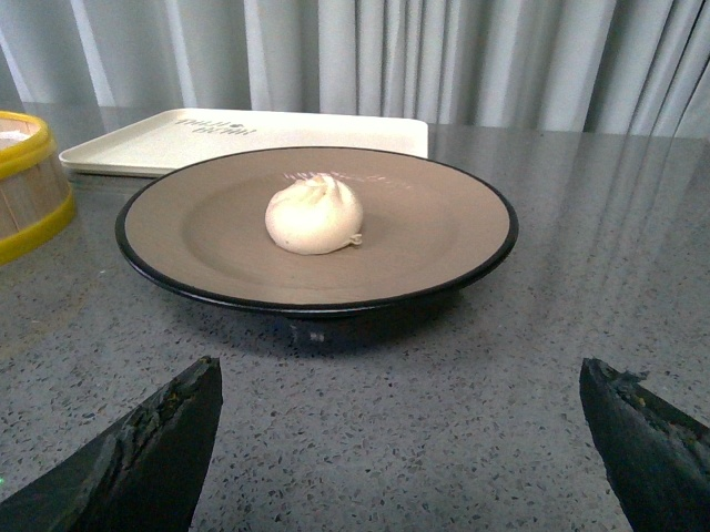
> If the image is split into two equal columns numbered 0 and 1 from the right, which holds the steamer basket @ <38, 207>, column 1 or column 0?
Column 1.
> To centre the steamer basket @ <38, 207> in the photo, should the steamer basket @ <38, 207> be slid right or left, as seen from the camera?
Right.
